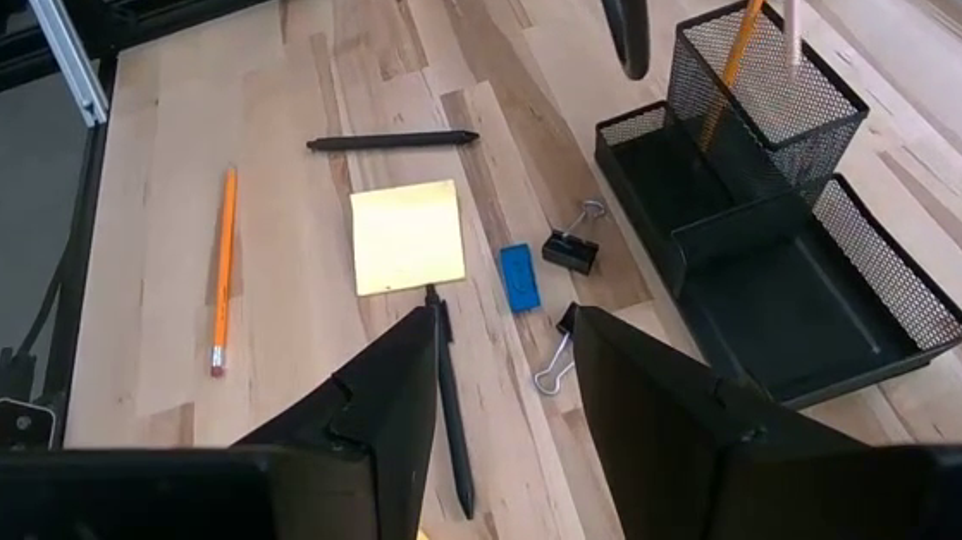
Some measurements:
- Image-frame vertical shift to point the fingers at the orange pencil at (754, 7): Up
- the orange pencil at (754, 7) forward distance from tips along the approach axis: 23.9 cm
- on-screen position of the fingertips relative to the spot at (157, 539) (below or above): Above
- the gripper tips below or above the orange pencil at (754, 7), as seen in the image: Below
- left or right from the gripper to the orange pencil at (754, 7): Right
